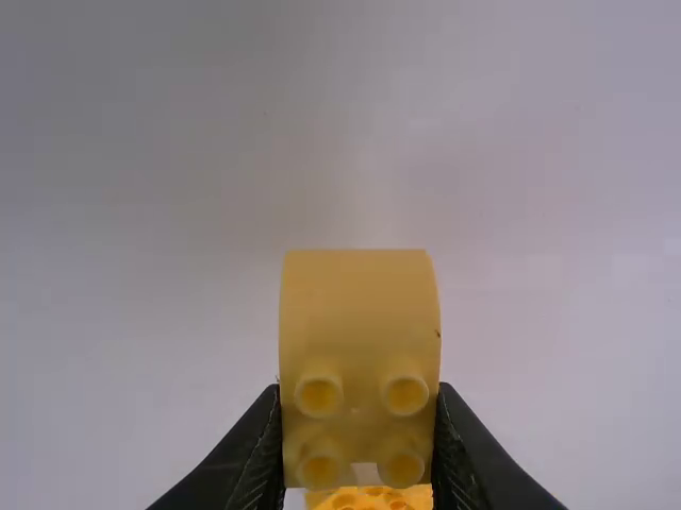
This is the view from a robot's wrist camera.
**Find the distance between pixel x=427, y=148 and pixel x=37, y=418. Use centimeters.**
Looks like 16.9 centimeters.

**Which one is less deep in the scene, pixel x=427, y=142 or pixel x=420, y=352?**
Pixel x=420, y=352 is closer to the camera.

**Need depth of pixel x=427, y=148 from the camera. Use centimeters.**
13.6 centimeters from the camera.

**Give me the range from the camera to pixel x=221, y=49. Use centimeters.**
11.1 centimeters or so.

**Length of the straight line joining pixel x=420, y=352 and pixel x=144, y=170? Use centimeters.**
It's about 9.4 centimeters.

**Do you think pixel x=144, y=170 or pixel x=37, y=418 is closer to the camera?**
Should be pixel x=144, y=170.

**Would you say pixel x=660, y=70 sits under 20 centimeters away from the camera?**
Yep.

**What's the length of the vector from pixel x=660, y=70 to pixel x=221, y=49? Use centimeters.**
Roughly 14.4 centimeters.

